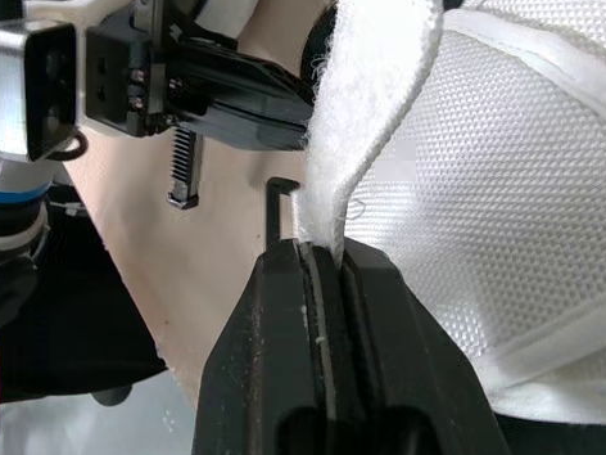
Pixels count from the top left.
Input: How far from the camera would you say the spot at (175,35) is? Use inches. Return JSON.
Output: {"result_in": 7.5}
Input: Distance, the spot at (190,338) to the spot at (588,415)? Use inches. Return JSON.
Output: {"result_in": 8.8}
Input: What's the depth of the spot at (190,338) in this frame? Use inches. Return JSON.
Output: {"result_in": 11.7}
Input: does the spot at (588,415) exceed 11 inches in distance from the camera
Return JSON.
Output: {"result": false}
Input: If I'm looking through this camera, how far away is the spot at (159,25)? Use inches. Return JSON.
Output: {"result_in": 6.9}
